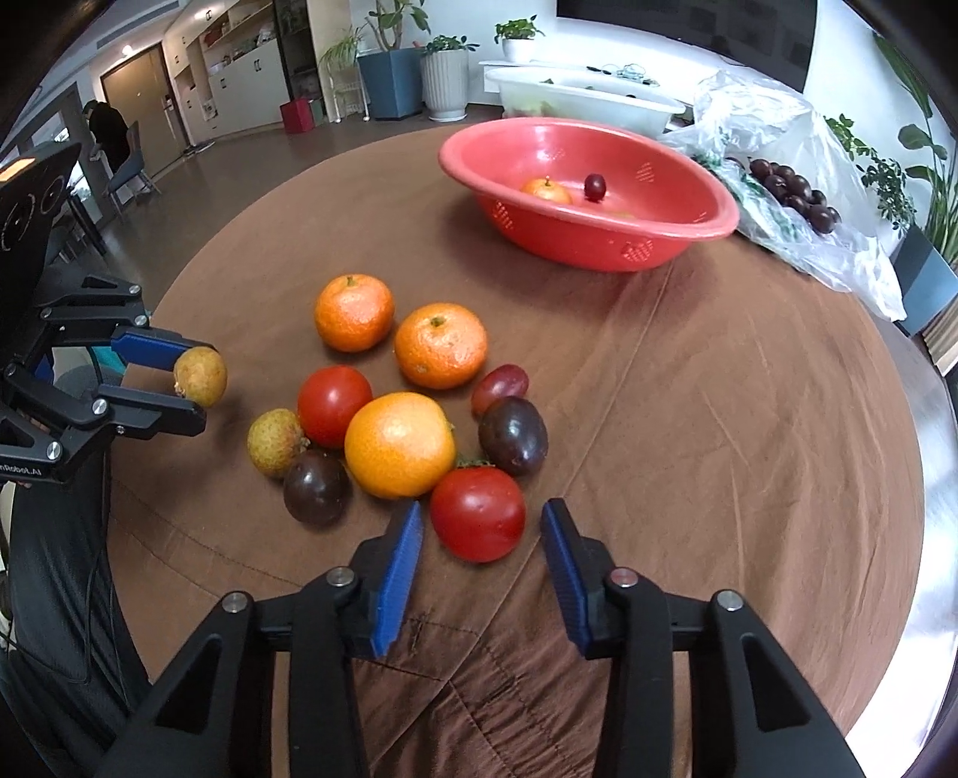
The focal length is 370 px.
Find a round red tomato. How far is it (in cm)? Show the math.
Position in the image: (477, 506)
Endpoints: (430, 514), (525, 514)
Apparent size = 525 - 430 = 95 px
Physical size ≈ 3.0 cm
Distance = focal length * physical size / apparent size = 370 * 3.0 / 95 = 11.7 cm
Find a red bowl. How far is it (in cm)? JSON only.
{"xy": [663, 203], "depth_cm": 22.4}
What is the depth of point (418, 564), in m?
0.124
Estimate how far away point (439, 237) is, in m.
0.226
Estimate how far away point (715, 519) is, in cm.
12.7
